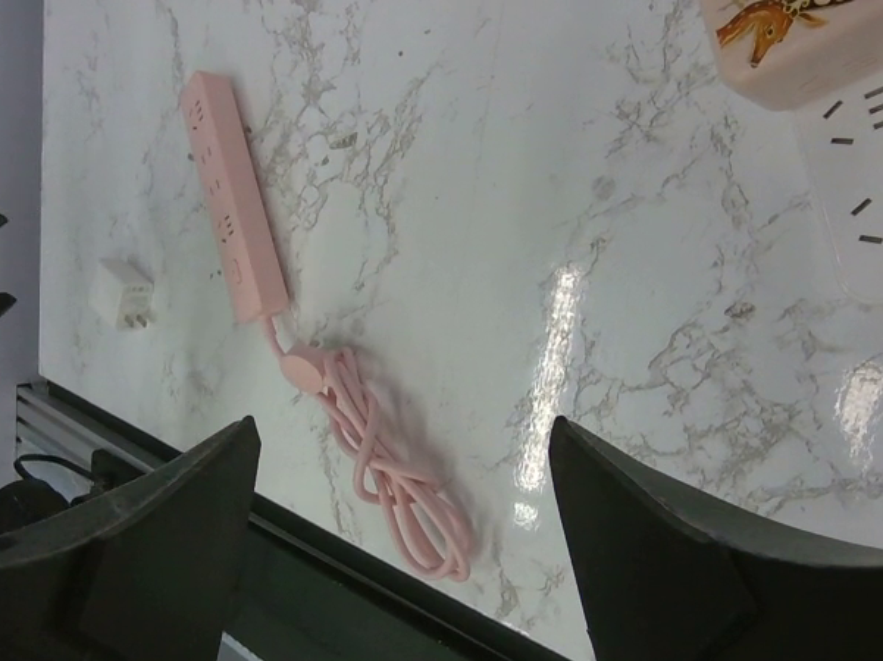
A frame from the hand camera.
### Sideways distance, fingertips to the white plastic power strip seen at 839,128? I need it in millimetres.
Something like 177 millimetres right.

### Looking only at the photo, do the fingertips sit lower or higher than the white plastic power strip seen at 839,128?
The fingertips are lower in the photo.

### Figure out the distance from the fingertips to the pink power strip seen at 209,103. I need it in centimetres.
39.9 centimetres, roughly.

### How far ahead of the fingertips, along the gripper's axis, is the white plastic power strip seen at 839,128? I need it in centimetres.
About 13.7 centimetres.

